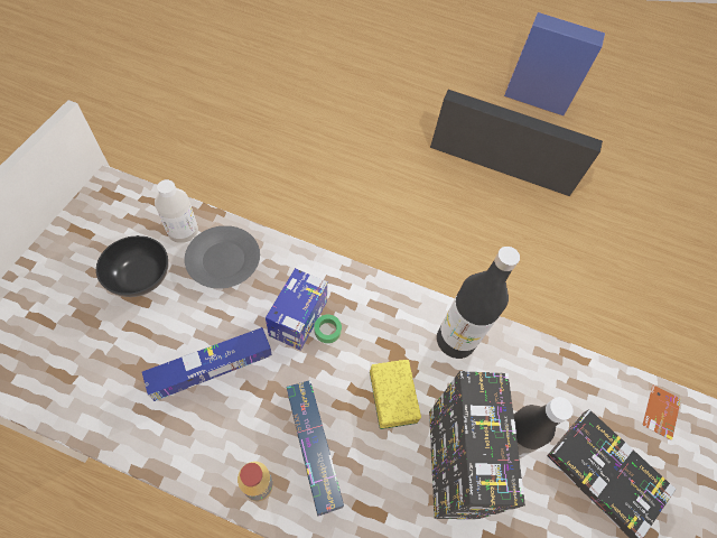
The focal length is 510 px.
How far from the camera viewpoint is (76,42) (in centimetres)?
239.4

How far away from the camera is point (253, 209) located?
1.998 meters

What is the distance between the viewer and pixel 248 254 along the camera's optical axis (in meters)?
1.009

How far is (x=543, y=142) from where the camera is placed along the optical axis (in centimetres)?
198.2

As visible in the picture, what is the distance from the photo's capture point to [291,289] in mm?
896

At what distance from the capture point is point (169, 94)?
2.271 metres

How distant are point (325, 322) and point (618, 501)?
1.860 feet

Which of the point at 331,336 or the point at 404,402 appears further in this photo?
the point at 331,336

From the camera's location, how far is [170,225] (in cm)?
97.0

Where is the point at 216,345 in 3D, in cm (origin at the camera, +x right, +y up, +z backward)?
(-24.2, -13.1, -87.9)

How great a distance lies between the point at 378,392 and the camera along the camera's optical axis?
0.861m

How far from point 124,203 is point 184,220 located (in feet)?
0.594

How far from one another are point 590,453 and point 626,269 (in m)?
1.356

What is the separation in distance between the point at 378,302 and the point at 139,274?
45.5 cm

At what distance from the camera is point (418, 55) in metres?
2.541

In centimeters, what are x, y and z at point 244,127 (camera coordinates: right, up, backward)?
(-48.9, 60.8, -220.9)

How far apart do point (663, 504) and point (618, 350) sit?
109.3cm

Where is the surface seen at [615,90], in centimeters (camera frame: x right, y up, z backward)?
(127.5, 88.6, -252.7)

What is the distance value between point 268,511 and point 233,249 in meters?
0.483
